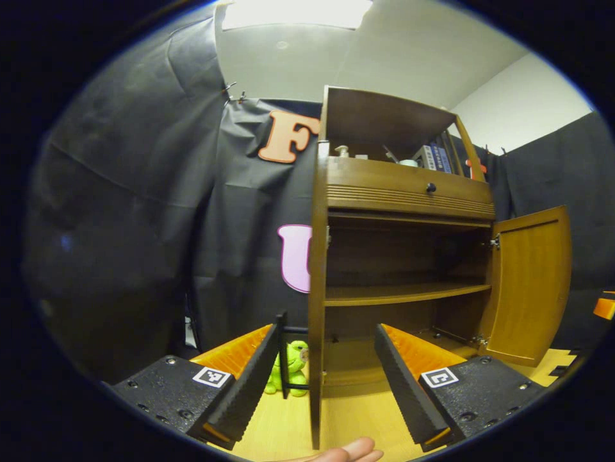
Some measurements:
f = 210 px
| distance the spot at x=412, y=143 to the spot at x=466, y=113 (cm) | 166 |
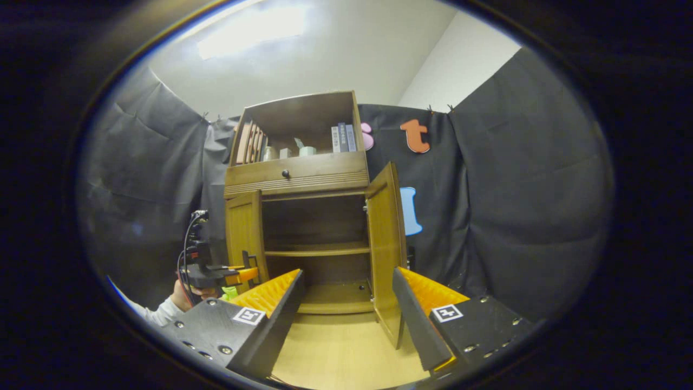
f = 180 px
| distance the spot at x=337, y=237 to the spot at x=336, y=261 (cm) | 15 |
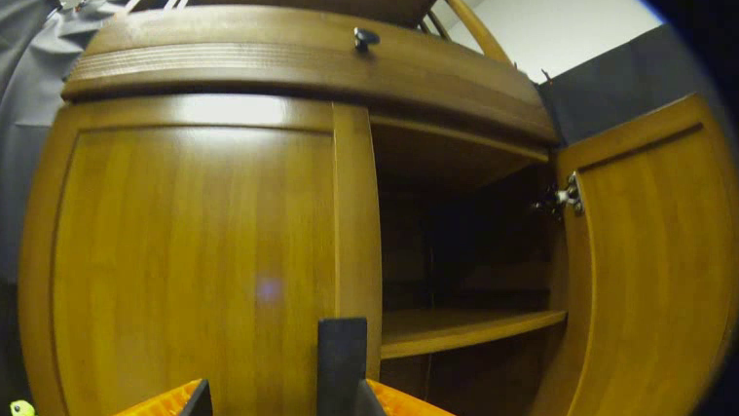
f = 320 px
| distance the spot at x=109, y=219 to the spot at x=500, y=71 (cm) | 45 |
